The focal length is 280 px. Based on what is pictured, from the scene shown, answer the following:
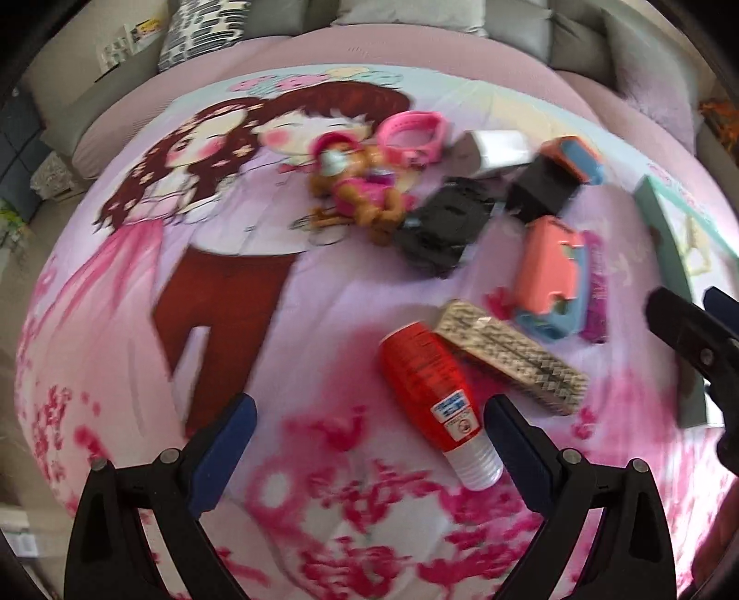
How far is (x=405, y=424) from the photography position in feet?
0.370

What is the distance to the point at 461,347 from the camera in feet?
0.370

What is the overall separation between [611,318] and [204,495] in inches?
8.47

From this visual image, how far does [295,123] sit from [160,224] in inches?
5.37

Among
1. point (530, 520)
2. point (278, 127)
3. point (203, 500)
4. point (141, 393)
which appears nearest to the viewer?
point (203, 500)

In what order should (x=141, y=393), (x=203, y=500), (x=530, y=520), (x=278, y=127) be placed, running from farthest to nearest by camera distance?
(x=278, y=127), (x=141, y=393), (x=530, y=520), (x=203, y=500)

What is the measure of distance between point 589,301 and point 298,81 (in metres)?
0.354

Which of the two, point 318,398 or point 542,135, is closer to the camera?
point 318,398

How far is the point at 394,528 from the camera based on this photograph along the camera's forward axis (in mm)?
94

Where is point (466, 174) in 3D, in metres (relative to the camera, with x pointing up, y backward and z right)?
(0.093, -0.159, 0.063)

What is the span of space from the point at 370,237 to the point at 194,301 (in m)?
0.103

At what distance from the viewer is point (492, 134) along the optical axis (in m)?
0.134

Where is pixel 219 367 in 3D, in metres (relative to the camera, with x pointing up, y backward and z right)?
(-0.024, -0.123, -0.072)

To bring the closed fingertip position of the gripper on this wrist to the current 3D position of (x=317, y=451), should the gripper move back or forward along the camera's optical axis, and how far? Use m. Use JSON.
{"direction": "back", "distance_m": 0.021}

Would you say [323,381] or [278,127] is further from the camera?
[278,127]

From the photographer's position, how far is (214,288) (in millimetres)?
139

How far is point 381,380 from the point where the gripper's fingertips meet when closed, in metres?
0.014

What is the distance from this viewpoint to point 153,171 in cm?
18.6

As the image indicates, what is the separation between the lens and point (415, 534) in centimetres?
9.2

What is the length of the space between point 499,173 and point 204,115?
0.997ft

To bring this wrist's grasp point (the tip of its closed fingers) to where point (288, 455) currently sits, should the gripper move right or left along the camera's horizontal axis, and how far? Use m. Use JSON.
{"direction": "left", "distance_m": 0.034}

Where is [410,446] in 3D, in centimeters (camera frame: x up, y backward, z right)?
(-5.3, -10.9, 1.8)

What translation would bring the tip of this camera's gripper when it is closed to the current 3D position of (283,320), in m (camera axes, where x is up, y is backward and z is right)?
(0.034, -0.001, -0.040)

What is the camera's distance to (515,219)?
0.156m

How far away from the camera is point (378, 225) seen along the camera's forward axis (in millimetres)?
132

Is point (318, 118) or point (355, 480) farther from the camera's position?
point (318, 118)

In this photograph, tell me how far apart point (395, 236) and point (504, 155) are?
3.76 inches
